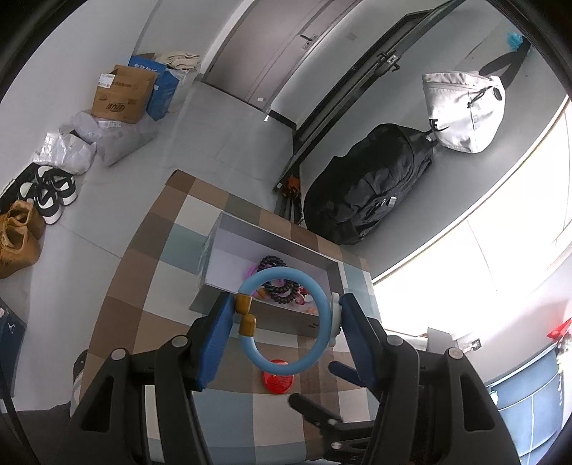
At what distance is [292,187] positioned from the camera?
1.234 m

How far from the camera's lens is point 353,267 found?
1.457 feet

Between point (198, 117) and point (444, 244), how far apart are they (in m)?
1.597

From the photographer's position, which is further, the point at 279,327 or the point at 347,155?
the point at 347,155

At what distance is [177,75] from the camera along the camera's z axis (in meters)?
0.884

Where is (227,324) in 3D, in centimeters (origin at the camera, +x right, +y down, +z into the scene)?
(-2.7, 3.8, 9.7)

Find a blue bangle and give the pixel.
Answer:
[284, 322]

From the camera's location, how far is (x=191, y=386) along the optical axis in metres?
0.058

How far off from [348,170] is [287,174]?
620mm

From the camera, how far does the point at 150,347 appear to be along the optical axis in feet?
0.525

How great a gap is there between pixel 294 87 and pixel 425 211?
214.6cm

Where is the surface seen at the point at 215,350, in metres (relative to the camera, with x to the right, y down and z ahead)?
(-0.028, 0.042, 0.077)

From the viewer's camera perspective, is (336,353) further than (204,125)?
No

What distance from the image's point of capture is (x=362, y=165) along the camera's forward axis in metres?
0.556

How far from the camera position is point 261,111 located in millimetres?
2107

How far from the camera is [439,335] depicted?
0.555 ft

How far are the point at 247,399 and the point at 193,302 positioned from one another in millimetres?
114

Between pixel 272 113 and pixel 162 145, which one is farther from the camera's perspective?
pixel 272 113
